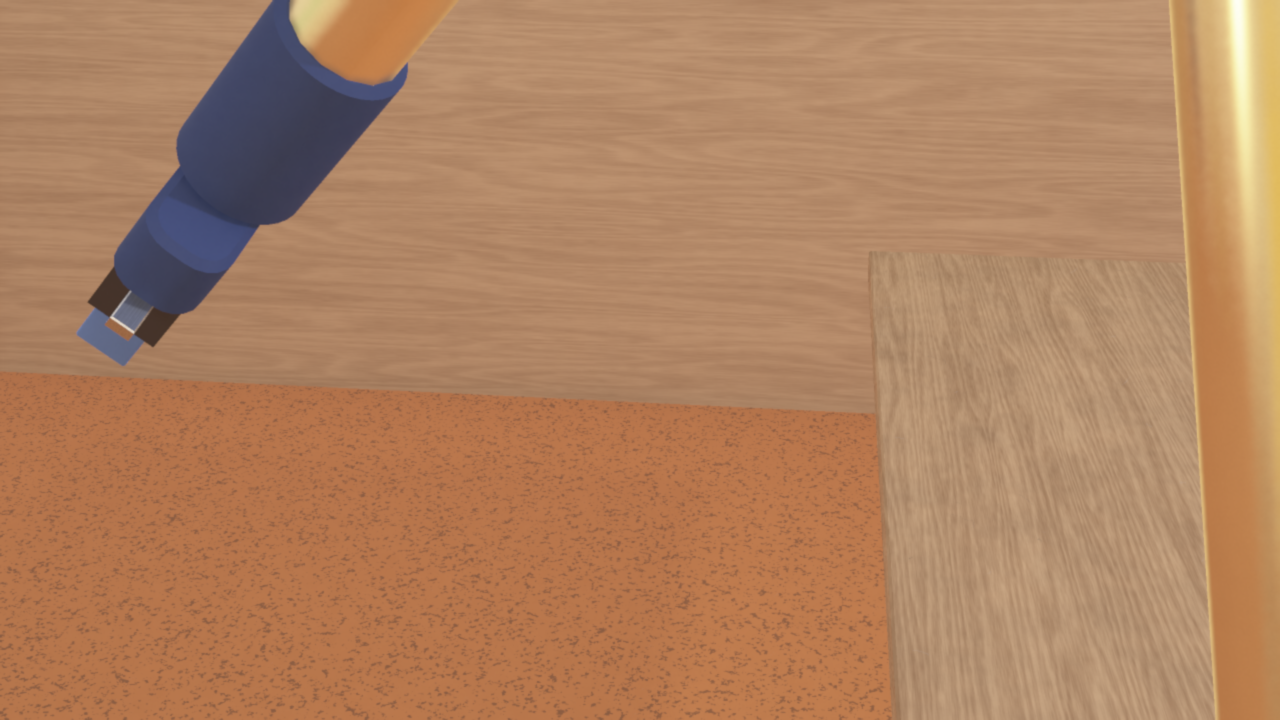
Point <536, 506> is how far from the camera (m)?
3.04
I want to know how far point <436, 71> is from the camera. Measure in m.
3.33
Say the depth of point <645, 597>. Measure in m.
2.71
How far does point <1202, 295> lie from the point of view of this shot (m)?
0.43
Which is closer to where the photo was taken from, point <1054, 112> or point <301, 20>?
point <301, 20>
